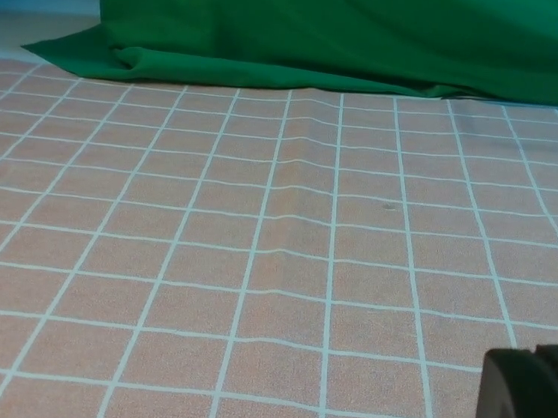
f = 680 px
Prompt: How far does pixel (438, 252) lie from the point of view of this shot in millimeters?
Response: 413 mm

Prompt: How far does pixel (143, 323) lie from the point of view of this shot in millimeters?
Response: 342 mm

Prompt: How far does pixel (115, 255) lie from the point of view of this shot in millimeters?
Response: 390 mm

